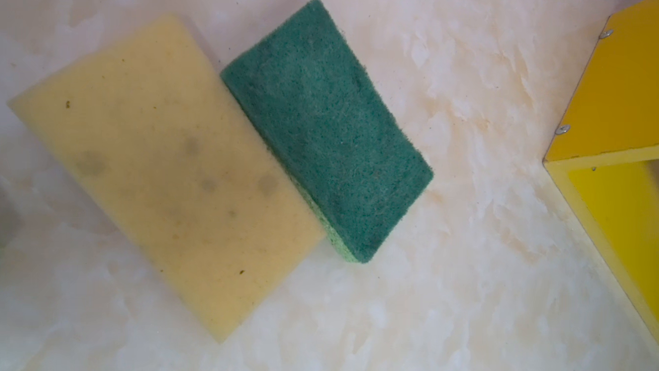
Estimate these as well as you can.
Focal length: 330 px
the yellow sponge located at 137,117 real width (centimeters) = 6.7
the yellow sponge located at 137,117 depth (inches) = 5.2
